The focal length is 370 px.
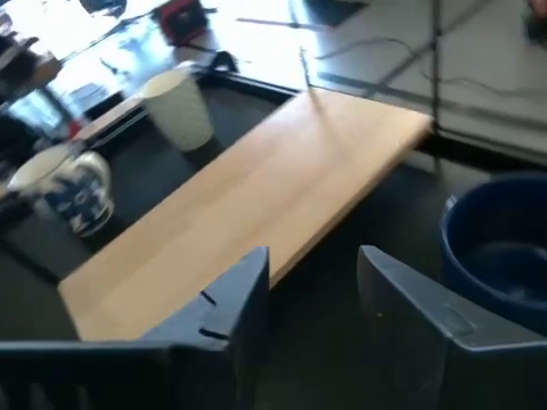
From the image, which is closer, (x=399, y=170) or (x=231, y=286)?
(x=231, y=286)

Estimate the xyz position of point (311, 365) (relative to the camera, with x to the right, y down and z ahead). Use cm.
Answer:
(2.9, 11.9, 27.3)

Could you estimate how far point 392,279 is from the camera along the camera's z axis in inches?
3.14

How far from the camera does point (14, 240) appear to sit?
0.46 meters

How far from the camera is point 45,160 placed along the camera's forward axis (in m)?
0.45

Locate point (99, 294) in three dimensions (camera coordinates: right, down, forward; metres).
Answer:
(-0.148, 0.077, 0.321)

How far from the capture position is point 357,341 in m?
0.28

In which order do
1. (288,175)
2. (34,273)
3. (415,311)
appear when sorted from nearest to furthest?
(415,311) → (288,175) → (34,273)

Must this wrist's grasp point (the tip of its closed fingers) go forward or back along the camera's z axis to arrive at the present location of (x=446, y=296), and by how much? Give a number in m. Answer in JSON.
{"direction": "back", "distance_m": 0.037}

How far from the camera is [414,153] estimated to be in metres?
0.38

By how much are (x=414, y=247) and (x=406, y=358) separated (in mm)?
256

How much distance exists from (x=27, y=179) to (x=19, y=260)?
0.310 ft

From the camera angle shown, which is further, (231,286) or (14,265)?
(14,265)

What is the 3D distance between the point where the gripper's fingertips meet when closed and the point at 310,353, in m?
0.19

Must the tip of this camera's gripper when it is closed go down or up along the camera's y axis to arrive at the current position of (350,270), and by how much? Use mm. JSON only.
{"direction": "down", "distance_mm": 37}

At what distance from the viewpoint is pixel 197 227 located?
1.103ft

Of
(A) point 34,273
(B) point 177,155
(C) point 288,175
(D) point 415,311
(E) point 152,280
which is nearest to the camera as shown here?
(D) point 415,311

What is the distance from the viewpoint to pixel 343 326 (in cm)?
28.4

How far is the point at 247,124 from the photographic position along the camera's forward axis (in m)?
0.50

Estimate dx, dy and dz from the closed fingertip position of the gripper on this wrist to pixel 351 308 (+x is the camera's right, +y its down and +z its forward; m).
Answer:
(0.047, 0.063, 0.183)

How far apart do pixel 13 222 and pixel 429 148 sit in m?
0.52

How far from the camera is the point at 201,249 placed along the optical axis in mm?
315

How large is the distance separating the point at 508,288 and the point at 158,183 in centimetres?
38.2

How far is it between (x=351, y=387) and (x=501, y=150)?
266 mm

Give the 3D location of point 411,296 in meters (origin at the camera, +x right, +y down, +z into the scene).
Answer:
(0.027, 0.018, 0.071)

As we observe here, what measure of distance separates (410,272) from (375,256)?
0.040ft

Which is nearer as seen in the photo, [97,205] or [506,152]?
[506,152]
